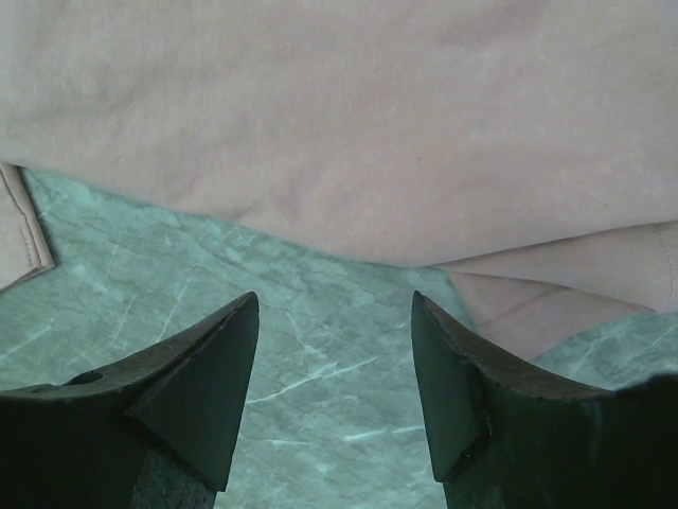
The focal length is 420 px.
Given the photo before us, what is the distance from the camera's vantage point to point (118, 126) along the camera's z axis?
0.202 m

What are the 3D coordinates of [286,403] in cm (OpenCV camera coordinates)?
(-3.5, 8.7, 23.9)

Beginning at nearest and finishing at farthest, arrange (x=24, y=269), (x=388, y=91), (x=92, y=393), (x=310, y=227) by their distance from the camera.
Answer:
(x=92, y=393) < (x=388, y=91) < (x=310, y=227) < (x=24, y=269)

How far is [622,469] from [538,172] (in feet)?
0.563

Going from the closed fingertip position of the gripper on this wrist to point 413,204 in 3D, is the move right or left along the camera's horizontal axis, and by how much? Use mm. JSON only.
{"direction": "right", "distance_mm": 37}

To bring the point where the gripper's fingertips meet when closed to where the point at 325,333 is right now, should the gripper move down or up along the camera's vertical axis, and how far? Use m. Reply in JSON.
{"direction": "down", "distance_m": 0.025}

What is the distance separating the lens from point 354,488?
251mm

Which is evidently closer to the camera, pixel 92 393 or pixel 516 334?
pixel 92 393

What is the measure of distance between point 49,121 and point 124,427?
0.205m

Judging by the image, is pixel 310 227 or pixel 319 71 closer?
pixel 319 71

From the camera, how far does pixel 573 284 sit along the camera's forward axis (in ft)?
0.657

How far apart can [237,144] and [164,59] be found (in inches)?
1.98

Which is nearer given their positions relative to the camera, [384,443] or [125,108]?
[125,108]

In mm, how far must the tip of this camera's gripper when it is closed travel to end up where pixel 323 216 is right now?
67

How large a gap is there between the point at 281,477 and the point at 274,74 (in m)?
0.229

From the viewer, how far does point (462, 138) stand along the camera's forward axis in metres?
0.189

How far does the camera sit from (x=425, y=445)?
237 millimetres

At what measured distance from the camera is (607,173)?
7.33 inches

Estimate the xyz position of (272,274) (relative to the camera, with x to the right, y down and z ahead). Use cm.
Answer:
(-3.9, 1.1, 21.8)

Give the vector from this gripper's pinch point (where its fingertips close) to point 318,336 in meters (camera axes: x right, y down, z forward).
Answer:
(-0.010, 0.027, 0.076)

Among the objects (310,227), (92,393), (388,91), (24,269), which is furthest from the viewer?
(24,269)

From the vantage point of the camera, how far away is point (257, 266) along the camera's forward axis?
218 mm

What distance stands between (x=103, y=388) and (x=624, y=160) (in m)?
0.211

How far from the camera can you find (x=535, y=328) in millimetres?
209

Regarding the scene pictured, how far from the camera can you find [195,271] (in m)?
0.222

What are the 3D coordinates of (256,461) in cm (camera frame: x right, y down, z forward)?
(-5.5, 12.8, 25.4)

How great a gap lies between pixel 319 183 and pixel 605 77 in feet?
0.435
